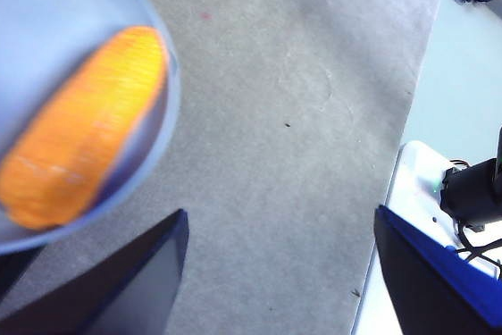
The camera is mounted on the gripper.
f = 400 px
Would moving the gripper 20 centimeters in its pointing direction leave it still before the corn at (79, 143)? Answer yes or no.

no

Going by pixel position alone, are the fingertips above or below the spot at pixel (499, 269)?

above

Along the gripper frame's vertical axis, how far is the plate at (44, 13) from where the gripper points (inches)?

up 1.6

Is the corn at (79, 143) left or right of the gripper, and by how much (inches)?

left 4.9

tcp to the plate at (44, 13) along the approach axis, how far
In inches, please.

8.0

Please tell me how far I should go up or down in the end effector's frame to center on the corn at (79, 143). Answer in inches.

down 1.1

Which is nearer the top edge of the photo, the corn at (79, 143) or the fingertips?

the corn at (79, 143)

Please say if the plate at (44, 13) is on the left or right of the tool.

left

